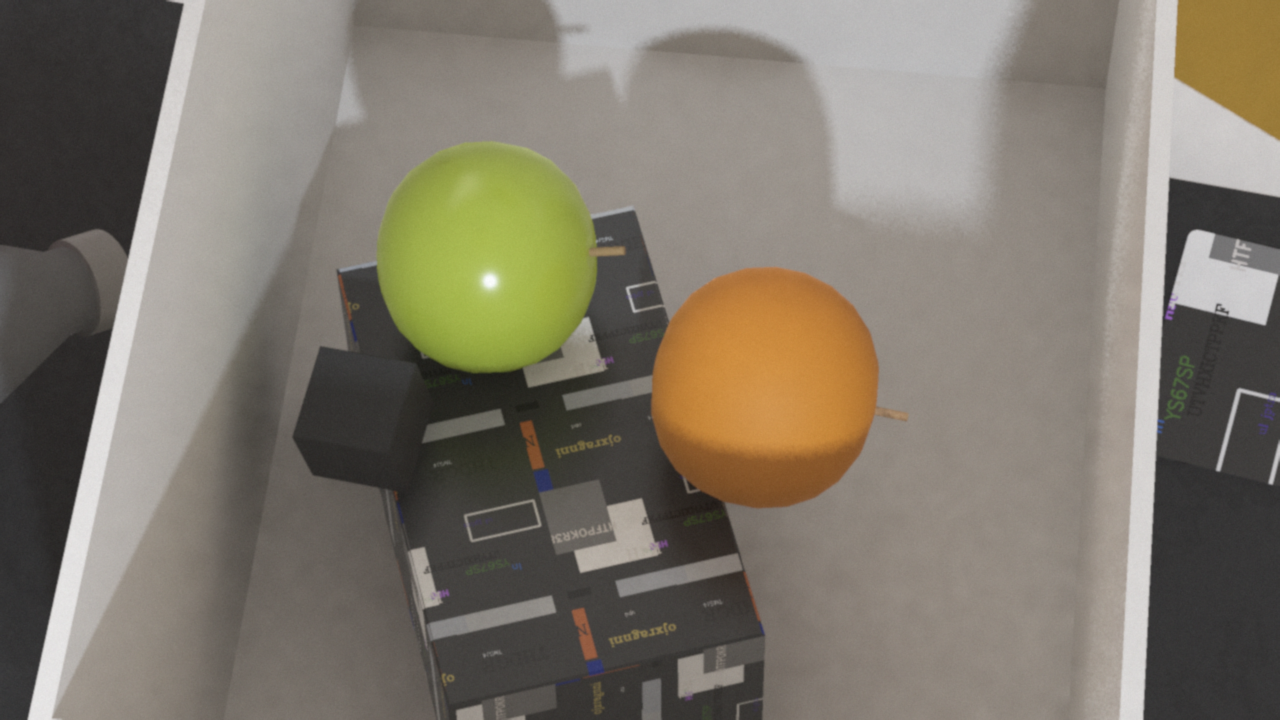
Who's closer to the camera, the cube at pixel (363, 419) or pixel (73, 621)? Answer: The closer one is pixel (73, 621).
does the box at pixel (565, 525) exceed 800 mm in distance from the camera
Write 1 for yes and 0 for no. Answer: 1
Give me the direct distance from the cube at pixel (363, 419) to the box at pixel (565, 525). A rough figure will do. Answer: Close to 66 mm.
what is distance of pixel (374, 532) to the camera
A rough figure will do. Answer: 1189 mm.
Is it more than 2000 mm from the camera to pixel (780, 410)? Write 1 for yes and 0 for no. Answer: 0
